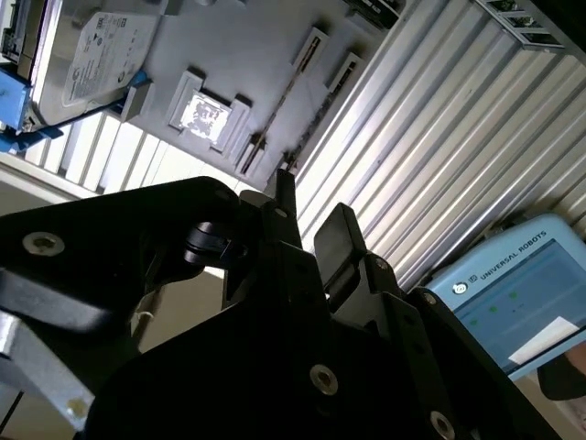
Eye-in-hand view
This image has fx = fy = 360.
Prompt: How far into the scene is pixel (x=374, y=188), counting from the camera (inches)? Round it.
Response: Pixel (x=374, y=188) sits about 15 inches away.

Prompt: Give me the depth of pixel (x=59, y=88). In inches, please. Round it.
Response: It's 8 inches away.

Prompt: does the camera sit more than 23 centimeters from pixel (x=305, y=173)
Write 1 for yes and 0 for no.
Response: 1

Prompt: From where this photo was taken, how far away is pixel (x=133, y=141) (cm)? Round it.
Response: I'd say 36 centimeters.

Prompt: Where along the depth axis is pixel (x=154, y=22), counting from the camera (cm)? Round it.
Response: 29 centimeters, roughly.

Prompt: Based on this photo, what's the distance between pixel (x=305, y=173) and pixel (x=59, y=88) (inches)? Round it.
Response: I get 9 inches.

